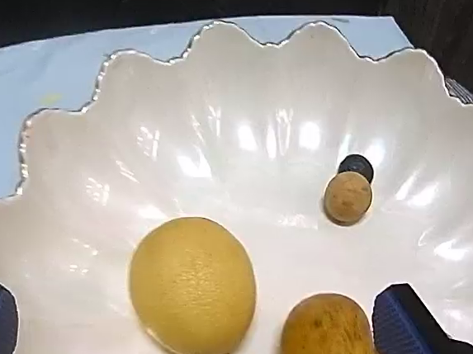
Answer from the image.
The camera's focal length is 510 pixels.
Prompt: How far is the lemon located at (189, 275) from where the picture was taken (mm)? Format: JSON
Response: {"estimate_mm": 194}

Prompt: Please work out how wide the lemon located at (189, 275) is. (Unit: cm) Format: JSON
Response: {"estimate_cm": 5.5}

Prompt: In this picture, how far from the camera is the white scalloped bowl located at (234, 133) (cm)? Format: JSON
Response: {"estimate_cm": 29.1}

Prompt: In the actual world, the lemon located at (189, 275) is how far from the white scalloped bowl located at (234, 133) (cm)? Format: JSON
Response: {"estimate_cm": 11.7}

